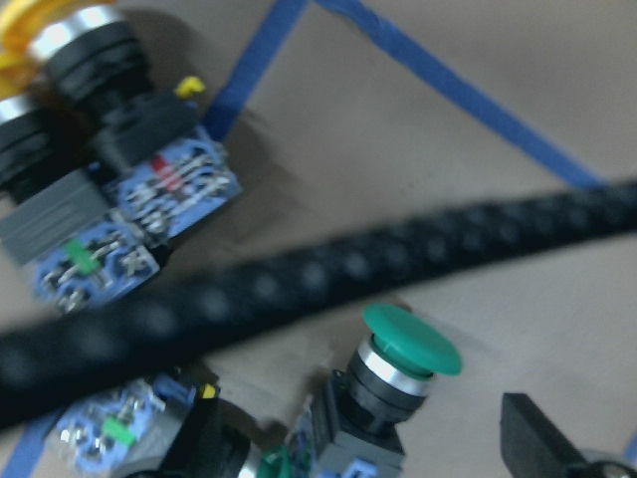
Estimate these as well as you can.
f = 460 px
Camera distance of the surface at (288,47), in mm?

167mm

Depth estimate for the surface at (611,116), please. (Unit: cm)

19.0cm

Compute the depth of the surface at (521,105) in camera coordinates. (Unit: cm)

18.4cm

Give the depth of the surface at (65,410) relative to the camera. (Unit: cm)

14.8cm

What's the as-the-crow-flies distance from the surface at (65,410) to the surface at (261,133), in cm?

11.4cm

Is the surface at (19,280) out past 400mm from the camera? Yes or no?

No

